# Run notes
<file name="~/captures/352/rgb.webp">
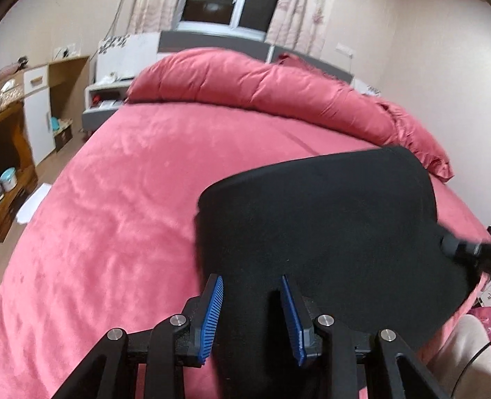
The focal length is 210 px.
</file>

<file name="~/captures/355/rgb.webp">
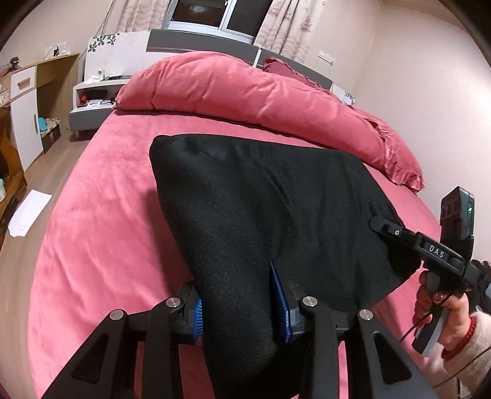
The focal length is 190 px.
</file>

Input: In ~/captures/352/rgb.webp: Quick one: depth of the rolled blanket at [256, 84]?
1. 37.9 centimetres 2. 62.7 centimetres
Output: 2
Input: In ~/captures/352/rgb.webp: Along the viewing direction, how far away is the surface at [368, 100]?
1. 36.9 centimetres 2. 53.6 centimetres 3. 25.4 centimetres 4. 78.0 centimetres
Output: 4
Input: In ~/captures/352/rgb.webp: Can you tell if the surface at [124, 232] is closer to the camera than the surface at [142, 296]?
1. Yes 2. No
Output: 2
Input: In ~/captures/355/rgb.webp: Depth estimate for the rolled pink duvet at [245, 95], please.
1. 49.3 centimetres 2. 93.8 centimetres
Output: 1
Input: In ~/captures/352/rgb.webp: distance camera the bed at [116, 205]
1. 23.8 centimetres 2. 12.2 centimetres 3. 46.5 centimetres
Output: 1
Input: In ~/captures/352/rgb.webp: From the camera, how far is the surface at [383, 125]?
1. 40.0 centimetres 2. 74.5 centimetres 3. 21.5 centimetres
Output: 2
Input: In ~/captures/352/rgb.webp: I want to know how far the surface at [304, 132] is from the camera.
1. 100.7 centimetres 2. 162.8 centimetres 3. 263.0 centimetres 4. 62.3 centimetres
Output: 4
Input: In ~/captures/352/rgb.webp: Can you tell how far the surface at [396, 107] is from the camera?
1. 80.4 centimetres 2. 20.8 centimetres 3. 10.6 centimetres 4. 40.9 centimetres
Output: 1
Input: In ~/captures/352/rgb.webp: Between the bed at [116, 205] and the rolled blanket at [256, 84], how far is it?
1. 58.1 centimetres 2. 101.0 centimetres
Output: 1
